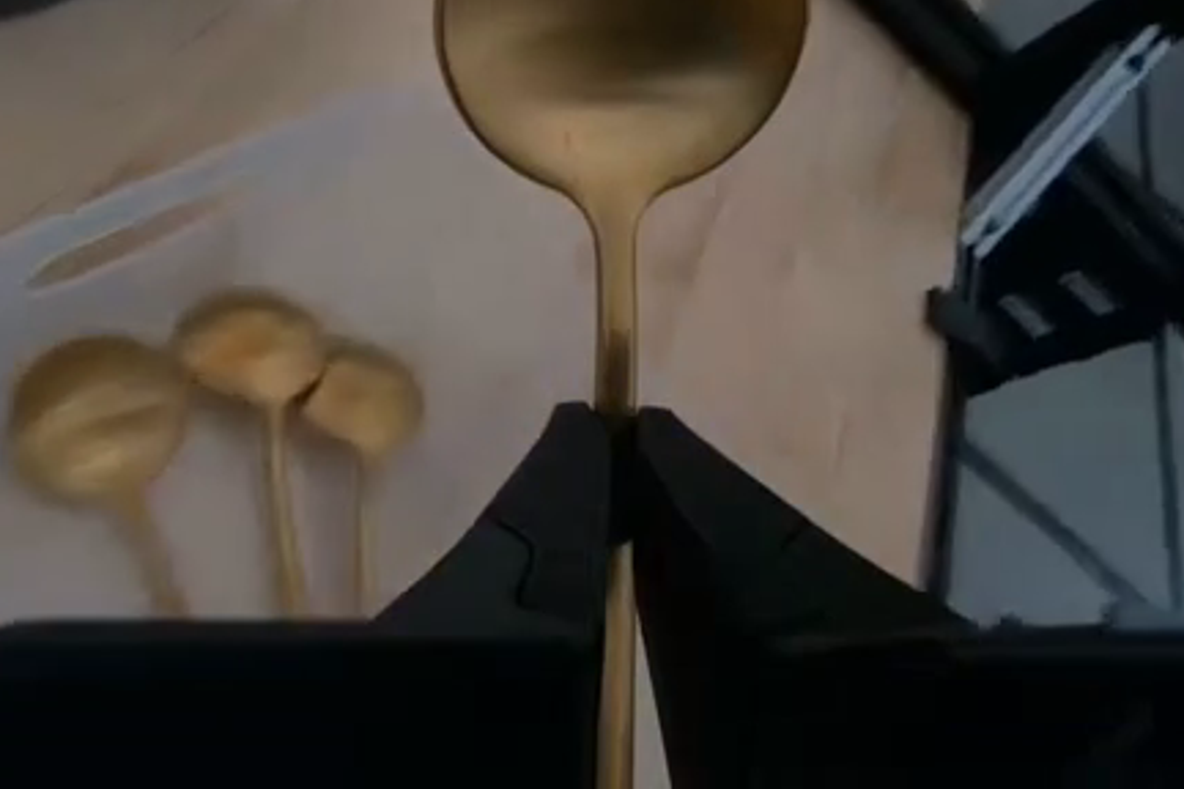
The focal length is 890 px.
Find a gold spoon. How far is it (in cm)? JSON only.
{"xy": [620, 26], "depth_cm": 10.7}
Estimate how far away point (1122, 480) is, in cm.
201.6
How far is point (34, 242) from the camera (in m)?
0.228
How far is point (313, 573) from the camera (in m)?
0.235
